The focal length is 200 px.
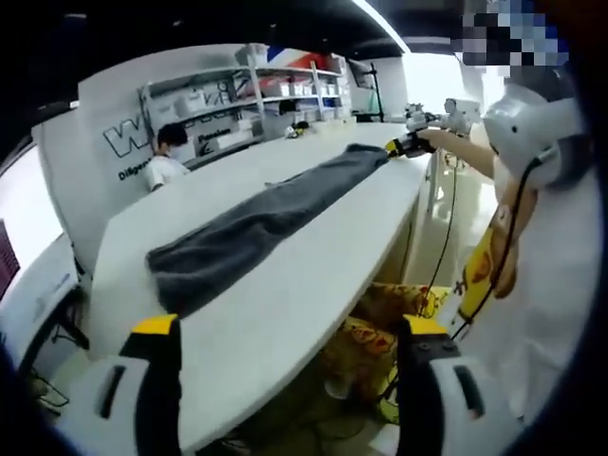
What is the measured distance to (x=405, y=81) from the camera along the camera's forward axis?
4022 mm

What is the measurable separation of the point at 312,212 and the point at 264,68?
382.2 cm

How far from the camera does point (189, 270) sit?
0.843 feet

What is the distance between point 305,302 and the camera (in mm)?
212

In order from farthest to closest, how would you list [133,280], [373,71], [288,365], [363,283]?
[373,71] → [133,280] → [363,283] → [288,365]

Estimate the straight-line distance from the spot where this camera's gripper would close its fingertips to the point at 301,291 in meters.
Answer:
0.11

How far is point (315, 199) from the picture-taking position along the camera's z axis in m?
0.41

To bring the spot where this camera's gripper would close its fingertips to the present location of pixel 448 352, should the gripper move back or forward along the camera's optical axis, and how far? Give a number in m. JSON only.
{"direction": "back", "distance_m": 0.068}

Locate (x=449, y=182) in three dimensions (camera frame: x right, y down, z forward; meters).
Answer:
(2.220, -0.688, 2.300)

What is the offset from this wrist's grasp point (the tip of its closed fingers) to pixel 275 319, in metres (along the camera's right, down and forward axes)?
(-0.023, 0.046, 0.074)

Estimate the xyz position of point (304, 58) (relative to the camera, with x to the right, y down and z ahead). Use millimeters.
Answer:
(114, -4514, 3855)

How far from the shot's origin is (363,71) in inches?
69.52

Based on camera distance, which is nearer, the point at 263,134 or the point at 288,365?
the point at 288,365

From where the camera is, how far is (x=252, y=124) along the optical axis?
2.91m

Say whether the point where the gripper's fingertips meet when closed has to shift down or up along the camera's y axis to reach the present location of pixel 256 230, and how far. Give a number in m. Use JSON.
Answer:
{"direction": "up", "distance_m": 0.049}

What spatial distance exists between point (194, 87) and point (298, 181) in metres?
3.80

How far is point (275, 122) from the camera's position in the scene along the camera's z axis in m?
2.72

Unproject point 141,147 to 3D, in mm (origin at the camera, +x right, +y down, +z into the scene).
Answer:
(-2411, -1235, 2123)

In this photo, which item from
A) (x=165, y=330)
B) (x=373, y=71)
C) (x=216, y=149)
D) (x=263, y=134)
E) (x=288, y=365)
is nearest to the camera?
(x=165, y=330)

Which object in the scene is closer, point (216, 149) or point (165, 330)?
point (165, 330)

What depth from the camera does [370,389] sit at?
300mm

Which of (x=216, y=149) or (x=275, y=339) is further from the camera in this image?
(x=216, y=149)

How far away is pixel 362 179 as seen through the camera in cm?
48.0

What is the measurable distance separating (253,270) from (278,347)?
12.5 cm

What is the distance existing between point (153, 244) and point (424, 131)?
0.81 meters

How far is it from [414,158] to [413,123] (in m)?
0.13

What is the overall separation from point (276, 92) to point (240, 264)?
386.9cm
